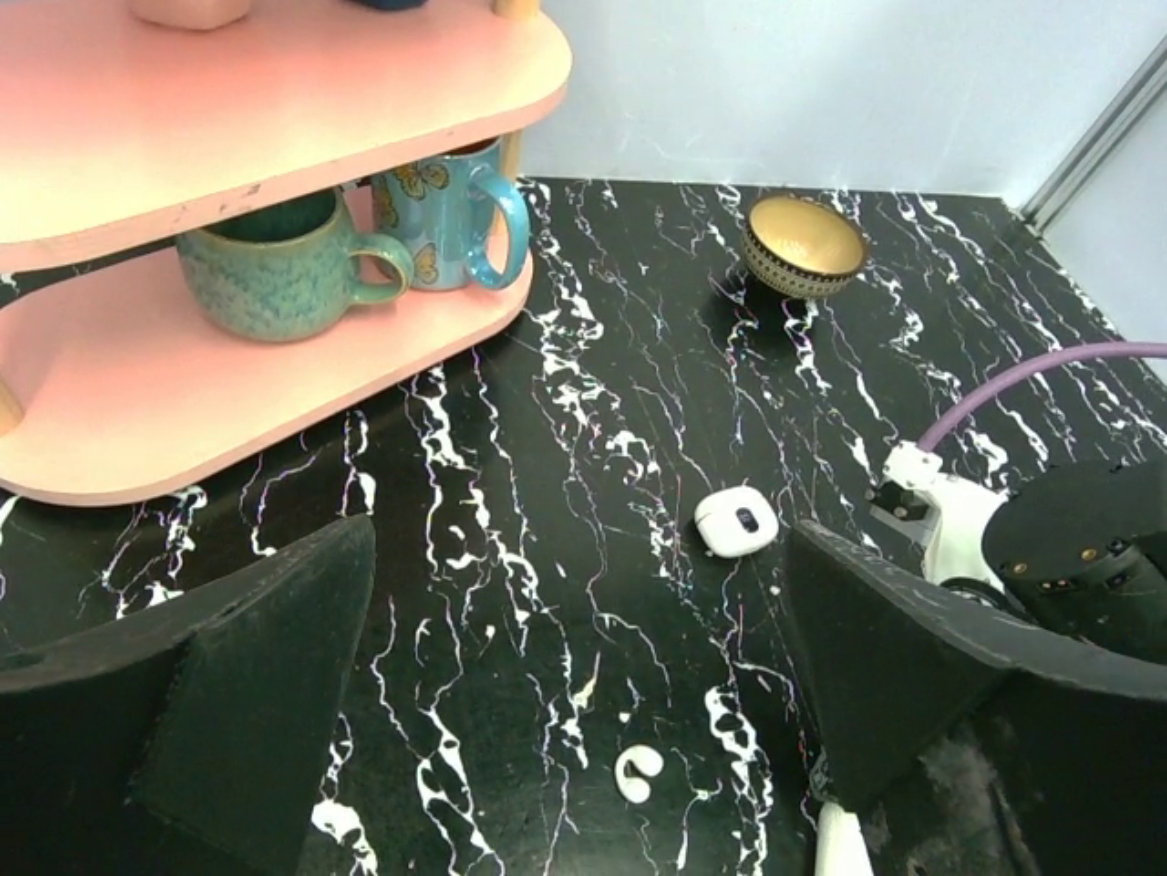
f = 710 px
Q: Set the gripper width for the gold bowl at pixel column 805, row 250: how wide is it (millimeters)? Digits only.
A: 106
